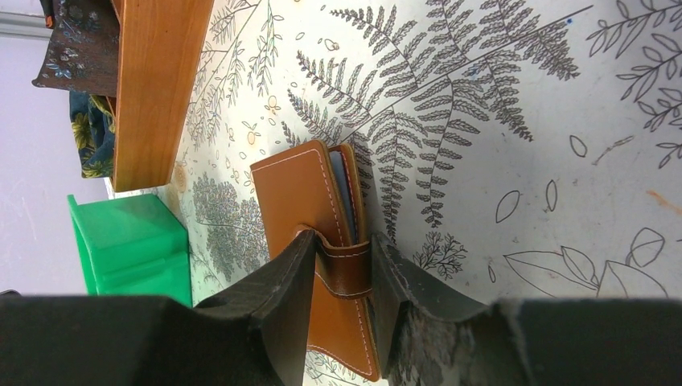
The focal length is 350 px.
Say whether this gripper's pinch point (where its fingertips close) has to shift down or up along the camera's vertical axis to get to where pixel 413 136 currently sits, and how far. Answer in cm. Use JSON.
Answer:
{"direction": "up", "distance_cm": 4.1}

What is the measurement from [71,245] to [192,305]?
0.402 meters

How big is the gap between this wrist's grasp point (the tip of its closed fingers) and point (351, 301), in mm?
27

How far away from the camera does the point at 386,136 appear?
0.139 metres

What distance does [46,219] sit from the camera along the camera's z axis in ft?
1.949

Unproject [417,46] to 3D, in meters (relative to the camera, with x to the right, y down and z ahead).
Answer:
(0.026, -0.053, 0.122)

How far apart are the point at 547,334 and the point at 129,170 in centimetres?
34.4

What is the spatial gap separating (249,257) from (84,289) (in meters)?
0.552

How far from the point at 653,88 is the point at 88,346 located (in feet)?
0.372

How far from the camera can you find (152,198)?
384 mm

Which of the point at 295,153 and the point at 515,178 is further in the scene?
the point at 295,153

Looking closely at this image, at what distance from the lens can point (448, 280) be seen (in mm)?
131

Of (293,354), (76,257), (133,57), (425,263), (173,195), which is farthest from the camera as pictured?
(76,257)

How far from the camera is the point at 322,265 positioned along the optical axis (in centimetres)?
15.0

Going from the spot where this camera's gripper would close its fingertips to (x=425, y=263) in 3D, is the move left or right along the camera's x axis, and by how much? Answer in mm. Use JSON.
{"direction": "right", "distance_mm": 33}

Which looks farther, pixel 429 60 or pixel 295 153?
pixel 295 153

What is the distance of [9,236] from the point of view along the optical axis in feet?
1.849

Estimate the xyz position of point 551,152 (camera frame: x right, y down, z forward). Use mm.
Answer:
(59, -13, 98)

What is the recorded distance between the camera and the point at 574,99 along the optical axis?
91 millimetres

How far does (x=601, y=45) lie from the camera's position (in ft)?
0.279

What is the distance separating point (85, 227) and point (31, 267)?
40.6 cm

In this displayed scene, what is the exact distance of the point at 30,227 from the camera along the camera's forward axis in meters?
0.581

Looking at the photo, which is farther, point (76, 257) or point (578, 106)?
point (76, 257)

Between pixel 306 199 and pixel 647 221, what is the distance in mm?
116

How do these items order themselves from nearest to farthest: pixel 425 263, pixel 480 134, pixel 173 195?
pixel 480 134, pixel 425 263, pixel 173 195

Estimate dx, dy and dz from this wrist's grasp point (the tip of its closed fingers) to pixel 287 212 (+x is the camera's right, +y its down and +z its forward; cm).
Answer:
(-2.7, -1.1, 1.9)

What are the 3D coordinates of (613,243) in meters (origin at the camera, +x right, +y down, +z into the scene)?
(0.071, 0.012, 0.091)
